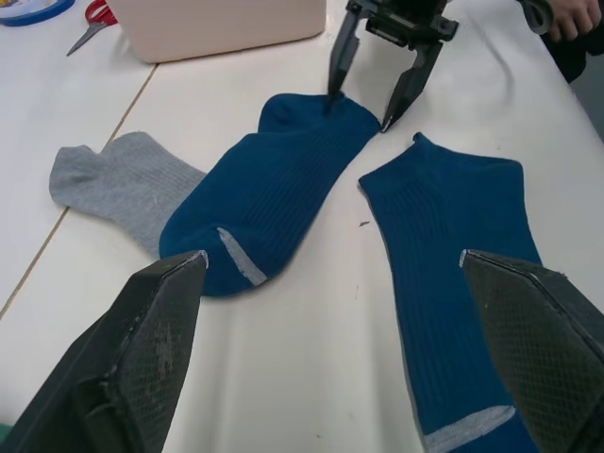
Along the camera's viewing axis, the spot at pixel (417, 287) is 0.206 m out.
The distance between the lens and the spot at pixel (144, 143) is 0.305 m.
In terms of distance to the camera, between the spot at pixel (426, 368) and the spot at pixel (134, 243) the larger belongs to the spot at pixel (134, 243).
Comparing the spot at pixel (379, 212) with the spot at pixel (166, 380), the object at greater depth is the spot at pixel (379, 212).
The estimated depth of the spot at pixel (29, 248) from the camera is 0.263 m.
